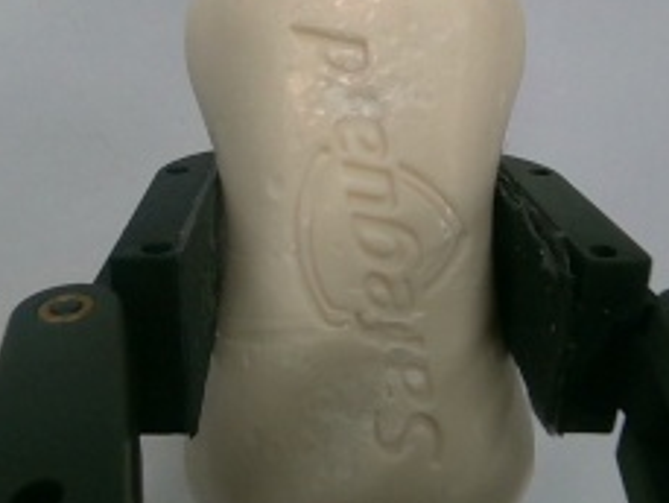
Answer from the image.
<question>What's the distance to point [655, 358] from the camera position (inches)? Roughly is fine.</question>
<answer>roughly 3 inches</answer>
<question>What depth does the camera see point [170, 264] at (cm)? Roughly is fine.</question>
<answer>roughly 7 centimetres</answer>
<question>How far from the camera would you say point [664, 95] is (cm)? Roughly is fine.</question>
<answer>roughly 20 centimetres</answer>
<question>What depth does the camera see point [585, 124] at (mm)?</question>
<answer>roughly 190 millimetres</answer>
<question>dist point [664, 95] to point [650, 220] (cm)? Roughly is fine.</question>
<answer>roughly 4 centimetres</answer>
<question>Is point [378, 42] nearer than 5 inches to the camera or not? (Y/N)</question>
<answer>Y</answer>
